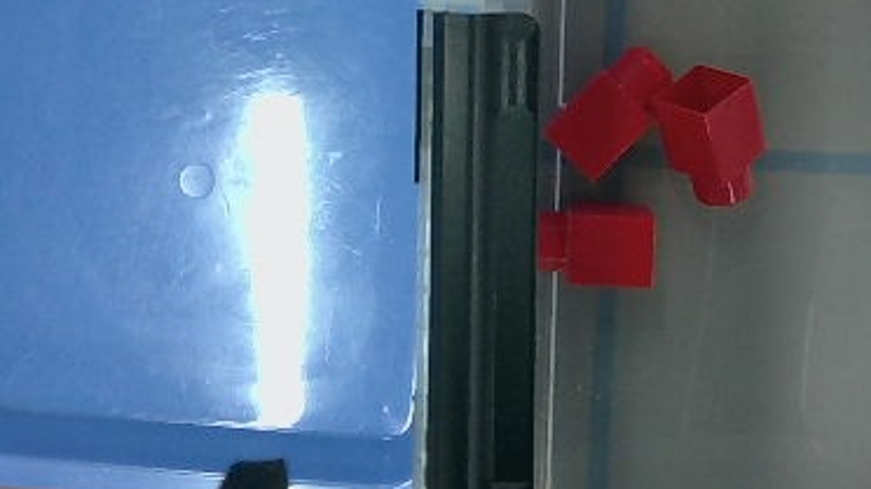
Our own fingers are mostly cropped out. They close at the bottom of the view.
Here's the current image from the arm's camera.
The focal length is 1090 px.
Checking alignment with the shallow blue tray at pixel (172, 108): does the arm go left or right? I'm going with left.
